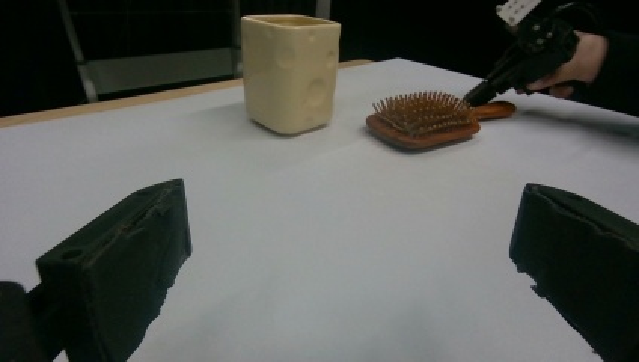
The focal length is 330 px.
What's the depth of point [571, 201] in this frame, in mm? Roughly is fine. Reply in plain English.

It's 74 millimeters away.

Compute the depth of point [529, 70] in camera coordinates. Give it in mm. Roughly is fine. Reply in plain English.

Its depth is about 402 millimeters.

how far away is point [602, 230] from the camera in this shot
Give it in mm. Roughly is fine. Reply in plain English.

65 millimeters from the camera.

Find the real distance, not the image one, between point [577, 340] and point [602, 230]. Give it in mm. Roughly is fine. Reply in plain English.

153 millimeters or so.

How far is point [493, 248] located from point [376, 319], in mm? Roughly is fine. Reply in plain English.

Around 109 millimeters.

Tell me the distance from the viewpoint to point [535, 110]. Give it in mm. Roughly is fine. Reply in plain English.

The camera is 484 millimeters from point [535, 110].

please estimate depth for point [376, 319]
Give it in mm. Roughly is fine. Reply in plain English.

175 millimeters or so.

